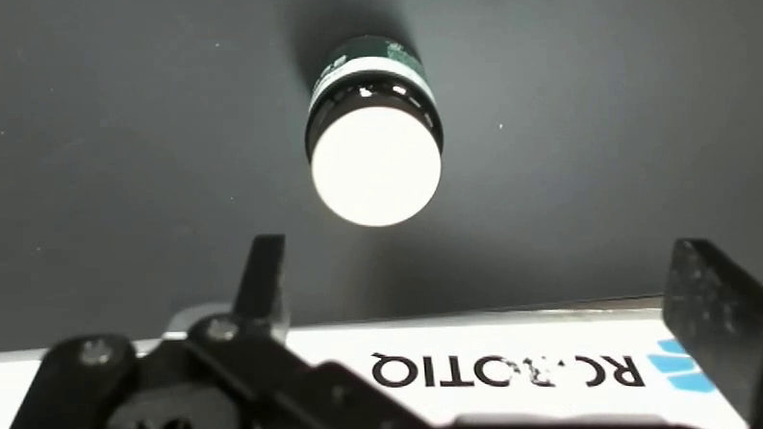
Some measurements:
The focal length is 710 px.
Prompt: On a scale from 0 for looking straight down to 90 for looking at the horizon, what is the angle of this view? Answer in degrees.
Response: About 27 degrees.

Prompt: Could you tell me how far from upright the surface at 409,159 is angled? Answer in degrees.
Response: About 88 degrees.

